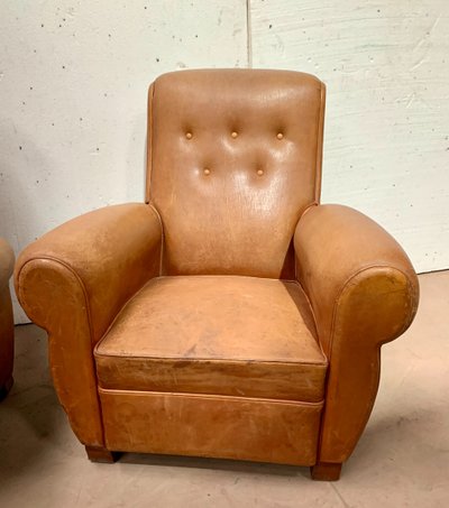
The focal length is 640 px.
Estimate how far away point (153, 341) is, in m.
1.431
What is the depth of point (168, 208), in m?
1.833
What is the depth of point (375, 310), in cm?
131.9
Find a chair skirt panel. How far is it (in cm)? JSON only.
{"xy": [212, 425], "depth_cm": 147.2}
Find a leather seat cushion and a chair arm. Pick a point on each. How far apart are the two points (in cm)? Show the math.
Leather seat cushion: pixel (216, 339), depth ≈ 143.3 cm
Chair arm: pixel (353, 311), depth ≈ 132.6 cm
Difference across the image ≈ 29.2 cm
Depth difference = 143.3 − 132.6 = 10.7 cm
Distance = √(difference across the image² + depth difference²) = √(29.2² + 10.7²) = 31.1 cm
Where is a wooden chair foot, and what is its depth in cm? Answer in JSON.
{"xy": [101, 454], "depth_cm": 158.6}
